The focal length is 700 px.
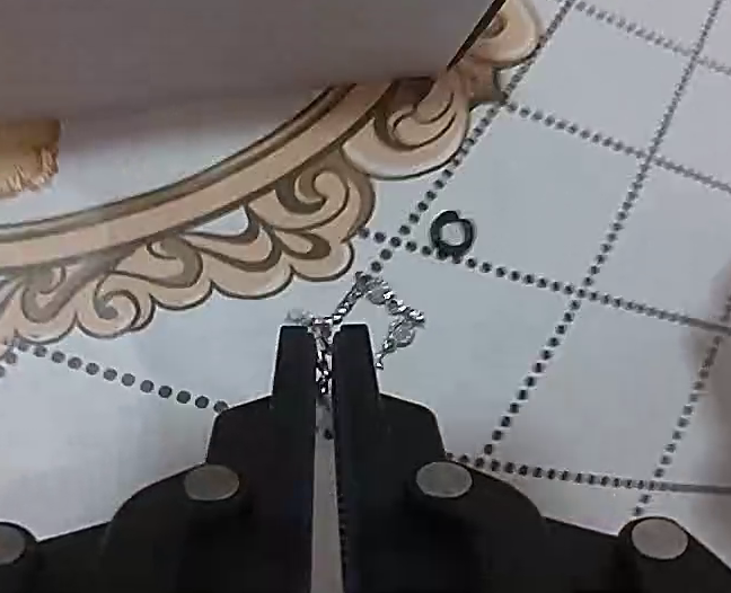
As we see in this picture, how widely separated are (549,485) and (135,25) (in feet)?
0.55

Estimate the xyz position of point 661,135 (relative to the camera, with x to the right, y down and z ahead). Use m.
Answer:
(0.111, -0.055, 0.236)

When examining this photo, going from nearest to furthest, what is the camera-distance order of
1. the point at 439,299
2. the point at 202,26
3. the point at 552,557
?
the point at 552,557
the point at 202,26
the point at 439,299

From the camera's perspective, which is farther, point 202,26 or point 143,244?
point 143,244

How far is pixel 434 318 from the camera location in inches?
7.68

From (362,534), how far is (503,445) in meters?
0.12

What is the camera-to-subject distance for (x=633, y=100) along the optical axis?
9.29 inches

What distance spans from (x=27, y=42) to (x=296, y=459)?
112 millimetres

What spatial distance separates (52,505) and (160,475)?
0.03 meters

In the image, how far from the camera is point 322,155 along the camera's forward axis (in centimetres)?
19.6

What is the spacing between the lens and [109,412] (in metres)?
0.17

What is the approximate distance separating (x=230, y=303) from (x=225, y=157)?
0.04 metres

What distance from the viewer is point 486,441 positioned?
19.1 cm

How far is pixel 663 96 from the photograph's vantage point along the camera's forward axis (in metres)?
0.24

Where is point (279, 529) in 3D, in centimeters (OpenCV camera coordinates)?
(-1.0, 2.8, 8.0)

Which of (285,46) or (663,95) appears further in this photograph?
(663,95)

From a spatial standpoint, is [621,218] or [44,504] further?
[621,218]

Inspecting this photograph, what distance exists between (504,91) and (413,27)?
0.05 metres

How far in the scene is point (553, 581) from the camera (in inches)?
2.71

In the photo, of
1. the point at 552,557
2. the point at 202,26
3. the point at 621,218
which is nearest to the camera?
the point at 552,557

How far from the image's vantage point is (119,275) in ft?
0.57

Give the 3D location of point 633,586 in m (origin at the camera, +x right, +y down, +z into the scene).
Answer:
(0.031, 0.035, 0.071)

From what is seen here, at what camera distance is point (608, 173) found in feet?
0.74
